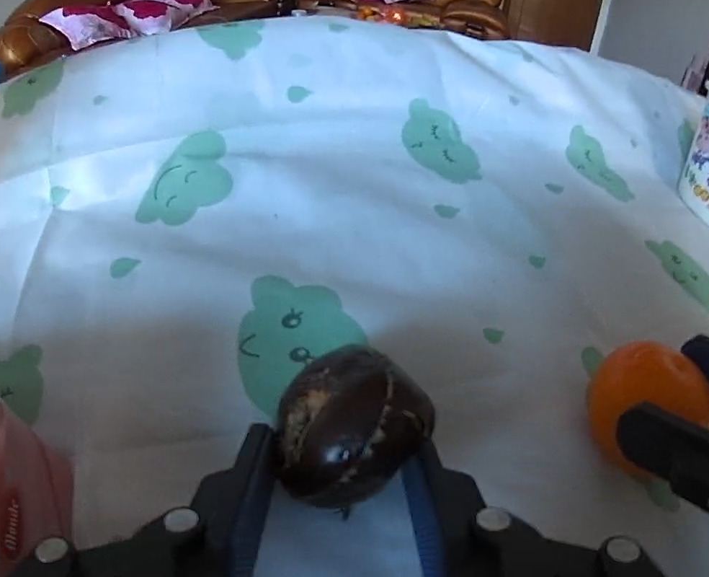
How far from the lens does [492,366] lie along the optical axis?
148mm

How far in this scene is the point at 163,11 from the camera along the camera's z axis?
6.376ft

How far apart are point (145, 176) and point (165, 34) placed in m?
0.106

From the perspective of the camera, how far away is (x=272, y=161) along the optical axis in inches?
8.86

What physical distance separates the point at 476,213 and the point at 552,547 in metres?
0.170

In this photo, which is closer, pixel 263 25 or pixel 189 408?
pixel 189 408

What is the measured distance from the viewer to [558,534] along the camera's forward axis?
0.348ft

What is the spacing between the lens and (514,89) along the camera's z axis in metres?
0.268

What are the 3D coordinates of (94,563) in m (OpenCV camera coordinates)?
(-0.048, 0.050, 0.060)

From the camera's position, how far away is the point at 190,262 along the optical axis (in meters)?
0.174

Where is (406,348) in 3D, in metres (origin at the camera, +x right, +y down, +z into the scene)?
(0.018, 0.021, 0.151)

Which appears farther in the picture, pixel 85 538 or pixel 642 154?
pixel 642 154

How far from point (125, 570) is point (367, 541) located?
6.8cm

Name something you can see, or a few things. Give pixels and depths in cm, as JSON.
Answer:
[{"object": "dark brown-purple fruit", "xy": [354, 432], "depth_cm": 9.4}]

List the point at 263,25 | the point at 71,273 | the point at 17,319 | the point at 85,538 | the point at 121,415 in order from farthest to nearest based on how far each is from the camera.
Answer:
the point at 263,25 > the point at 71,273 > the point at 17,319 > the point at 121,415 > the point at 85,538

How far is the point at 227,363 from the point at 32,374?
0.077 metres

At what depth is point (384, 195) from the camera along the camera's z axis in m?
0.215

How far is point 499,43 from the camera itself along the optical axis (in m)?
0.287
